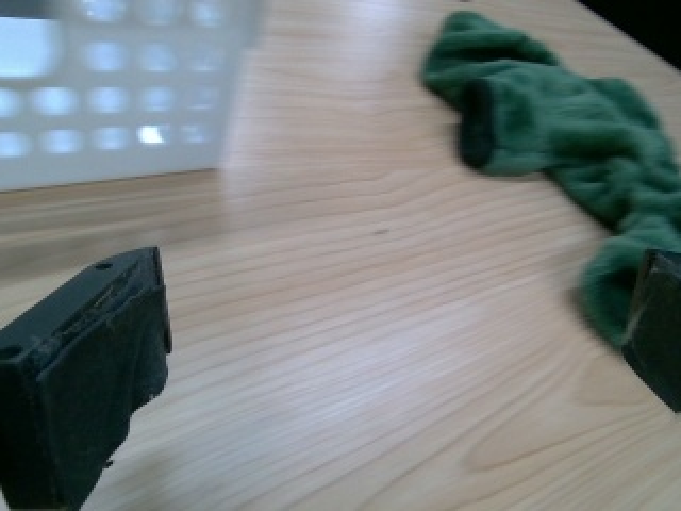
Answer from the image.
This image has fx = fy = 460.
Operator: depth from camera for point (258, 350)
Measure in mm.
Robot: 148 mm.
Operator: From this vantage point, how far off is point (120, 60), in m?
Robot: 0.139 m.
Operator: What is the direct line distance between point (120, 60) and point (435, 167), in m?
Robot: 0.159 m.
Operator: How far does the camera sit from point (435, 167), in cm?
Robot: 24.6 cm.
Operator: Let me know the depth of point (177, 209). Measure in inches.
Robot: 6.9 in.
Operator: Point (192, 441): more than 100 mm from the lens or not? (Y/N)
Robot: Y.
